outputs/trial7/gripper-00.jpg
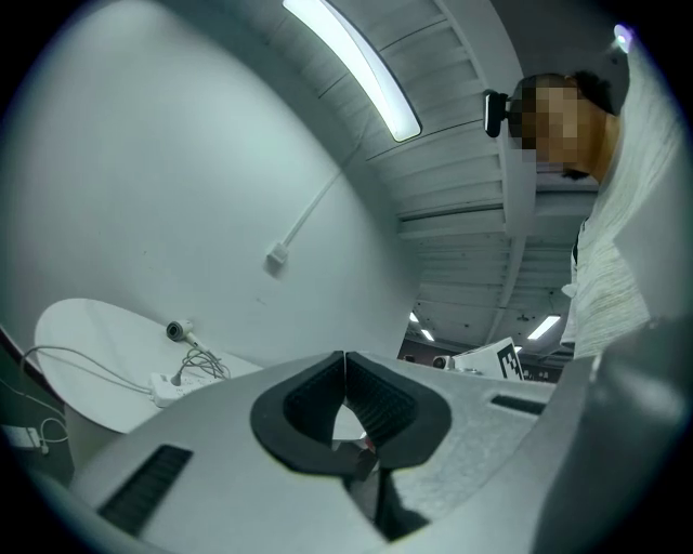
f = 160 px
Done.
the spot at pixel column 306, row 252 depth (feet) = 3.3
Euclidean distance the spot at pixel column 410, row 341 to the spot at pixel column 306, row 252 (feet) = 17.1
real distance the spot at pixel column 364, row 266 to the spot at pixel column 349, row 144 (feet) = 3.7
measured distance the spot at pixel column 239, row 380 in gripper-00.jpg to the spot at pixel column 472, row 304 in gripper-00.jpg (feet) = 12.5
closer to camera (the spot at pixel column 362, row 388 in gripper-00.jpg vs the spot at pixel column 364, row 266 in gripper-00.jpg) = spot at pixel column 362, row 388 in gripper-00.jpg
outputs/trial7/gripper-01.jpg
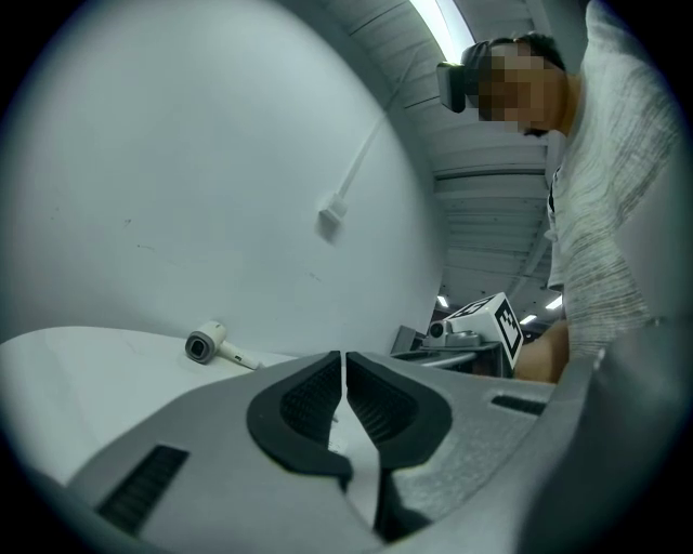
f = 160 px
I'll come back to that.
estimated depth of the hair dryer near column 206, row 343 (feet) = 0.9
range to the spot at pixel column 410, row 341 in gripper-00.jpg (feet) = 16.4
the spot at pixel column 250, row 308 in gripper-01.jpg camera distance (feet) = 1.5
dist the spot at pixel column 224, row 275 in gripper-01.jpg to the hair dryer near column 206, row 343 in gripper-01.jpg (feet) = 0.6
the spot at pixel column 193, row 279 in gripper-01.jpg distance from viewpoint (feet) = 1.1
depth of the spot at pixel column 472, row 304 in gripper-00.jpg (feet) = 9.2
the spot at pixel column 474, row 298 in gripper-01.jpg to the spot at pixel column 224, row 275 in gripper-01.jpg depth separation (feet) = 12.1
